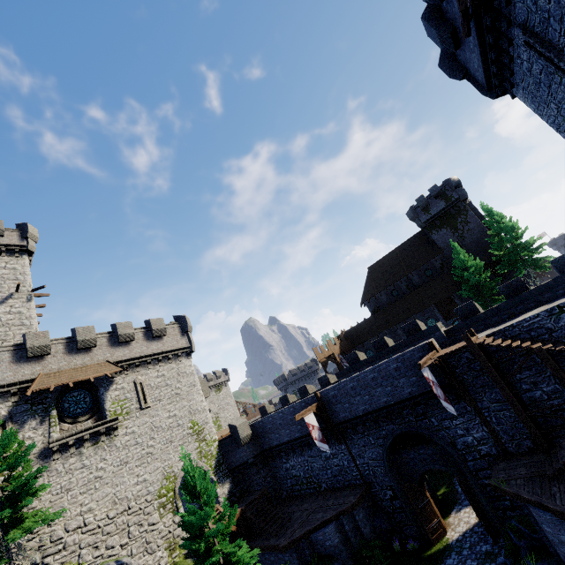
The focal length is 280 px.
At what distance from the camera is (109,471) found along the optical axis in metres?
20.0

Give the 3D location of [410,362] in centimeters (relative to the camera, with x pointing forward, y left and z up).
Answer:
(1830, -826, -517)

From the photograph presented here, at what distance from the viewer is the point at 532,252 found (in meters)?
31.6

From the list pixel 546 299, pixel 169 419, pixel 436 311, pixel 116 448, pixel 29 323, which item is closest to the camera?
pixel 546 299

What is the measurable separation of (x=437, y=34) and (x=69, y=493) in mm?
32553

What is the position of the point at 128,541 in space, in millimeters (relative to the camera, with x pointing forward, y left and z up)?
(18359, 10012, -16839)

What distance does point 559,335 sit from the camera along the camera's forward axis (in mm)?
14133

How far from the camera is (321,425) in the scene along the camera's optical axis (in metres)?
22.7

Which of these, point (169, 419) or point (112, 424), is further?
point (169, 419)

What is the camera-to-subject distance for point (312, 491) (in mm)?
23953

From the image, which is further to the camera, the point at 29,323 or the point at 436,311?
the point at 436,311

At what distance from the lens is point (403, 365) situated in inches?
732

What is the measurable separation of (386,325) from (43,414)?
41.3 m

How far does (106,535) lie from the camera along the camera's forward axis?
58.8 ft

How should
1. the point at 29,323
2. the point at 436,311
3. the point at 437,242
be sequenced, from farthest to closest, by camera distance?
1. the point at 437,242
2. the point at 436,311
3. the point at 29,323

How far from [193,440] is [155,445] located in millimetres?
3253

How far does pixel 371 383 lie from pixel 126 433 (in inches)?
749

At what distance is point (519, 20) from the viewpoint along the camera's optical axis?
8.93 meters

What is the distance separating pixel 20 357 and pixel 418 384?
27286 mm

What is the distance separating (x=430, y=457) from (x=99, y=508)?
22282 millimetres

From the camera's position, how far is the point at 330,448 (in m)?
22.8

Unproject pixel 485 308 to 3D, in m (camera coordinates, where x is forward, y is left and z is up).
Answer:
(33.25, -23.95, -3.07)

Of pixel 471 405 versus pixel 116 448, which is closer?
pixel 471 405
